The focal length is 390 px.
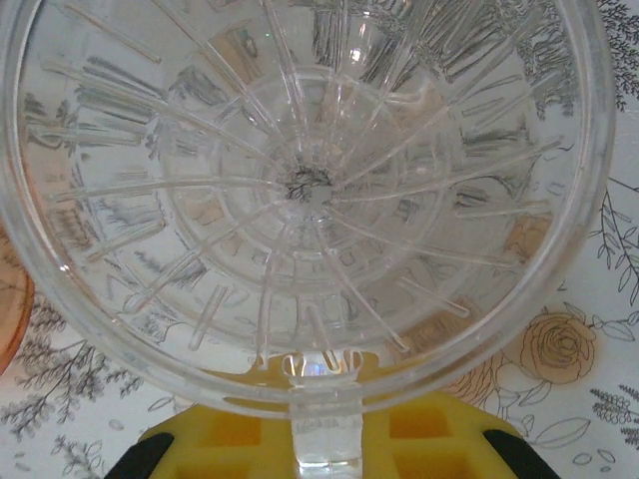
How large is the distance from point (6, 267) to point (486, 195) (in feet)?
0.611

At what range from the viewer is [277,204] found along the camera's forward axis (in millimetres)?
150

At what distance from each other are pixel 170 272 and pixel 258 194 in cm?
4.6

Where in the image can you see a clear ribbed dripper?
(310,190)

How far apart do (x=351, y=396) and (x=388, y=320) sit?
6.7 centimetres

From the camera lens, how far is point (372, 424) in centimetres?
6.9

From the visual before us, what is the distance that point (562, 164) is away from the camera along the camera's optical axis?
0.147 meters

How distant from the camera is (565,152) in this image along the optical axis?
0.148 m

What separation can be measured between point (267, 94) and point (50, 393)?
141 mm

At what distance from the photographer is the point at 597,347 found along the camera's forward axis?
0.142 metres

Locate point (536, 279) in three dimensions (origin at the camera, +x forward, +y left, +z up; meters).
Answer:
(0.144, -0.080, -0.015)

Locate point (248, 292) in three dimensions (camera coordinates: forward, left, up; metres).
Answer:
(0.149, 0.028, -0.020)

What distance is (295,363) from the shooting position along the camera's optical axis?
5.61 inches

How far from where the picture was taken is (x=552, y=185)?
14.7 centimetres

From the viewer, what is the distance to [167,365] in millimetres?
145
